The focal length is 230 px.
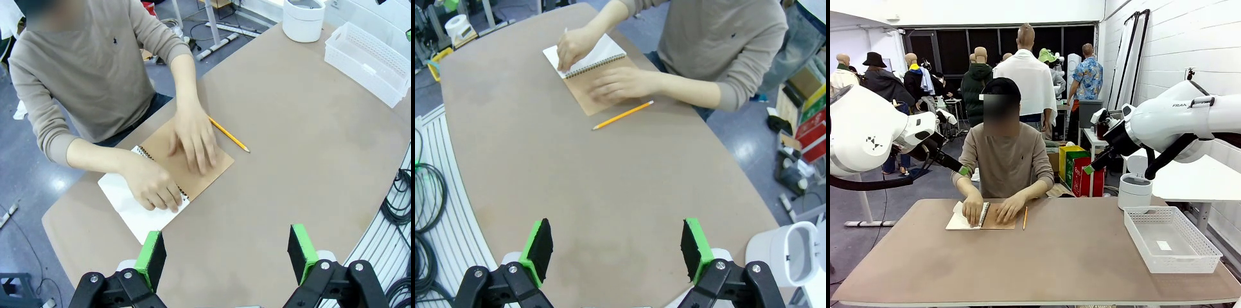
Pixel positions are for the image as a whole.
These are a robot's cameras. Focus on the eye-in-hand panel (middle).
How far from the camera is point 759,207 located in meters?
0.512

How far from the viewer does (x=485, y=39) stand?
25.01 inches

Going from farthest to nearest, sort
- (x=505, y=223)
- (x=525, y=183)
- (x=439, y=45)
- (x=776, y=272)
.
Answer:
1. (x=439, y=45)
2. (x=525, y=183)
3. (x=505, y=223)
4. (x=776, y=272)

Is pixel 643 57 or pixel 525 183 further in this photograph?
pixel 643 57

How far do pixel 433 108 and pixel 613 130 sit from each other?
176.0 centimetres

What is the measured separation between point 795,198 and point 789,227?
1662 millimetres

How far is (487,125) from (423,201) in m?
0.359

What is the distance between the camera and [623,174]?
0.504m

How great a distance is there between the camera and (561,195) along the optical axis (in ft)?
1.539

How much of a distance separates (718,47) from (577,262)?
66.0cm

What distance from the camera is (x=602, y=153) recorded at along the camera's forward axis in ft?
1.699

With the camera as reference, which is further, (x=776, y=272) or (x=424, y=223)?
(x=424, y=223)

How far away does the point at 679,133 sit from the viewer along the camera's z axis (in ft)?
1.860

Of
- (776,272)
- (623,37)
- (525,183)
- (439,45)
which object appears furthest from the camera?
(439,45)

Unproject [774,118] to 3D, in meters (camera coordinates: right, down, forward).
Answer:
(1.396, -0.374, 1.781)

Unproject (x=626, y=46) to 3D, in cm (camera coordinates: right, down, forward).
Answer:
(1.9, -35.3, 67.2)

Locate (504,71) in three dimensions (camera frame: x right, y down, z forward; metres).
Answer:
(-0.334, -0.255, 0.582)

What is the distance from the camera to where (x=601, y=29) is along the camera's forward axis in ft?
1.774

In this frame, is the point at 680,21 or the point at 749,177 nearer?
the point at 680,21

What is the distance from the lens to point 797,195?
1.562 metres

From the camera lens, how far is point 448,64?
0.576m

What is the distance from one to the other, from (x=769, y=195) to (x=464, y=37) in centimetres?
267.2

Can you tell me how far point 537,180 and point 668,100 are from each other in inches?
15.24
